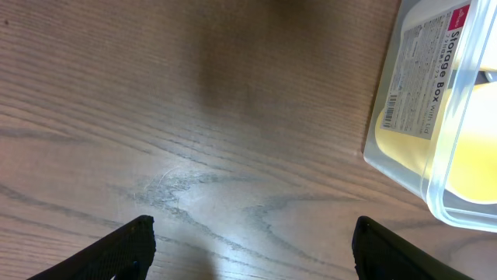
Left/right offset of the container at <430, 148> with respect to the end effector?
Right 9.5 centimeters
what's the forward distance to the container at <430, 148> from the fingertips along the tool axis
Roughly 4.9 centimeters
